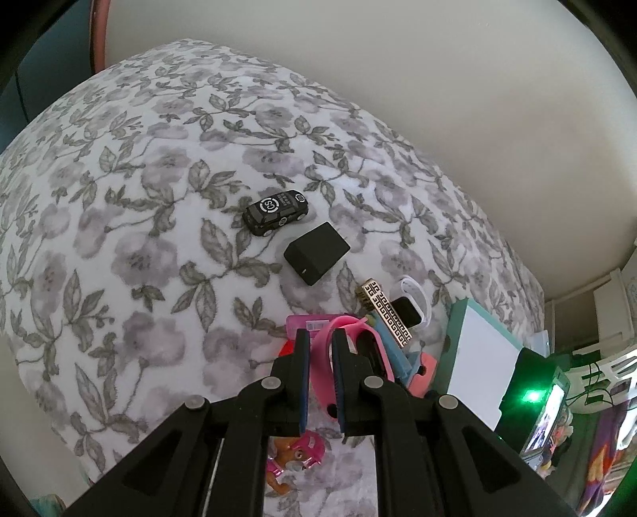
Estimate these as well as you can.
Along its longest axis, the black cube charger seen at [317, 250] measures 2.2 inches.
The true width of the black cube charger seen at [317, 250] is 1.5 inches.
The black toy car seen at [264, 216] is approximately 1.3 inches in width.
